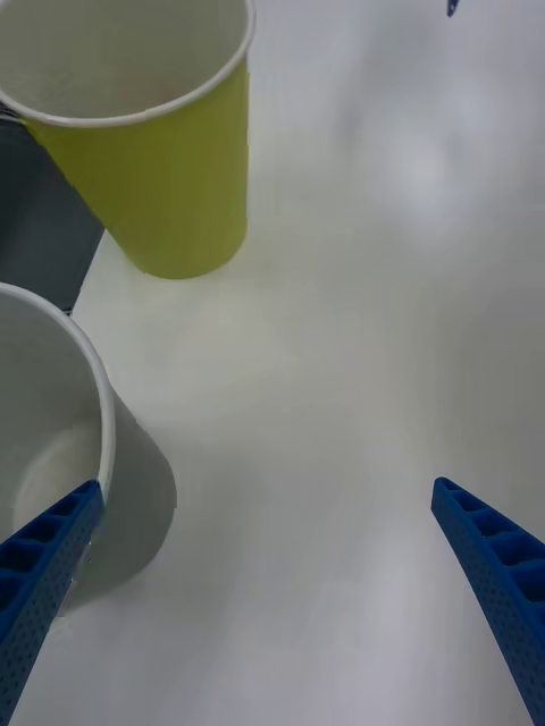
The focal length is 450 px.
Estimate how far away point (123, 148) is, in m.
0.318
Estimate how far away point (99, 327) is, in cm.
49.8
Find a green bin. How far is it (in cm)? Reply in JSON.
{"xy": [170, 146], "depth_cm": 33.2}
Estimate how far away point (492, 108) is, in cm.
59.8
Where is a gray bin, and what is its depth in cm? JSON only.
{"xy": [68, 455], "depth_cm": 41.1}
